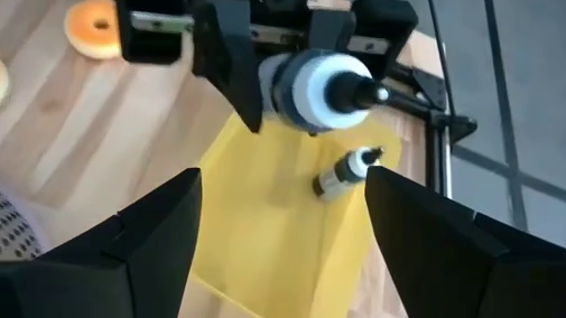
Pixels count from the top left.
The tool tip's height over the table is 296 millimetres.
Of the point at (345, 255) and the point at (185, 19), the point at (345, 255) is lower.
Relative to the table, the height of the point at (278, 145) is 0 millimetres.
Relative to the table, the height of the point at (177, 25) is 216 millimetres.
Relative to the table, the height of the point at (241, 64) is 240 millimetres.
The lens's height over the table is 394 millimetres.
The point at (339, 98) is 302 millimetres above the table.
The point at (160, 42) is 198 millimetres above the table.
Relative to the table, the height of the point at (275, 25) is 225 millimetres.
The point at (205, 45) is 221 millimetres above the table.
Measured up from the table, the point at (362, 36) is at 231 millimetres.
